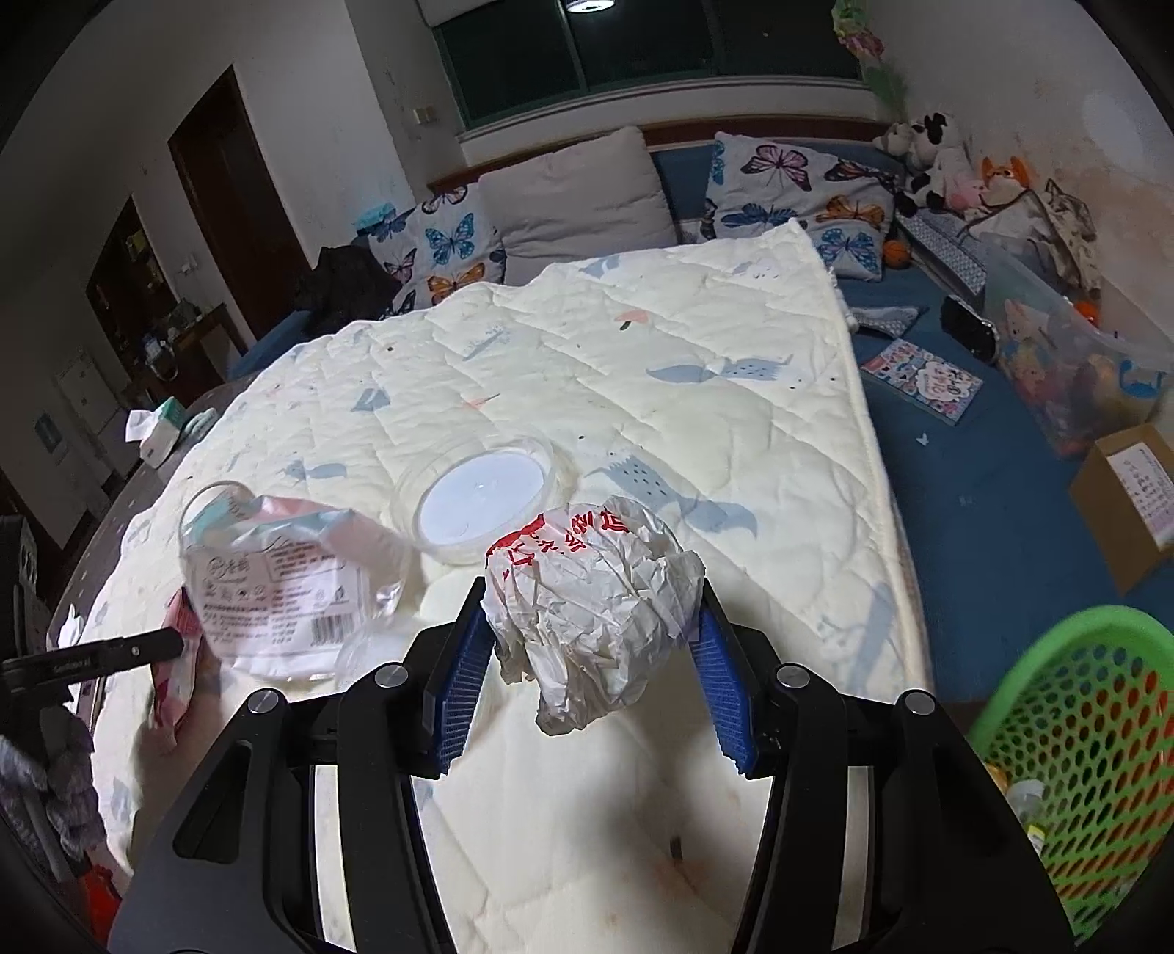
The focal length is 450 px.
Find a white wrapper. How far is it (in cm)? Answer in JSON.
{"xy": [593, 594], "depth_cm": 10.3}
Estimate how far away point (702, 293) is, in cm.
34.7
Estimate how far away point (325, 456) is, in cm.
33.1
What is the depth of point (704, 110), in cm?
150.8
